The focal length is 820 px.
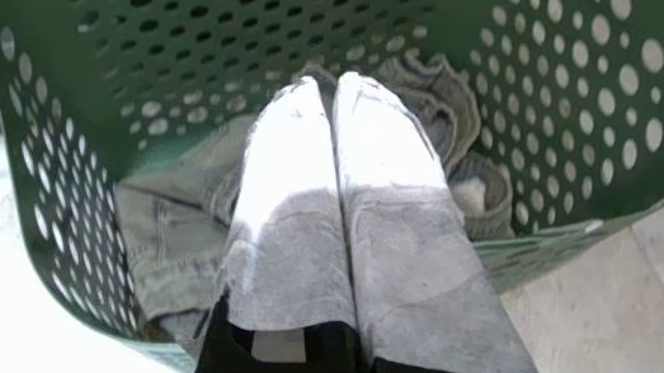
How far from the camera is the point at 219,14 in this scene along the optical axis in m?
0.597

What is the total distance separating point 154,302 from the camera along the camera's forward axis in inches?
25.29

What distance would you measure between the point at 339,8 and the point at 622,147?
23.2 cm

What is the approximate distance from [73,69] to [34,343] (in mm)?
251

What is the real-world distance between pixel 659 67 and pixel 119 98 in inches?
14.96

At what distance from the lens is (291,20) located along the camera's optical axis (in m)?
0.634

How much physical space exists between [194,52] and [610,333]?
420 mm

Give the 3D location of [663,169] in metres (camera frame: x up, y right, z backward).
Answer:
(0.011, 0.193, -0.500)

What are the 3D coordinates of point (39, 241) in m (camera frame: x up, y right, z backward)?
(-0.028, -0.150, -0.413)

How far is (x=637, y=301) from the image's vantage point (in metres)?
0.736

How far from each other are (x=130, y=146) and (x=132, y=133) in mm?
13

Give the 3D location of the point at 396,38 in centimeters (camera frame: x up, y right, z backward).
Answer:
(12.6, 5.4, -70.2)

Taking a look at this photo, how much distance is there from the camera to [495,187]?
0.705 metres

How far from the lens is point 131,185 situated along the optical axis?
0.677m

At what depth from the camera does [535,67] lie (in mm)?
626

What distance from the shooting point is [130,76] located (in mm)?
615

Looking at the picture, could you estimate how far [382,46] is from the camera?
707 millimetres
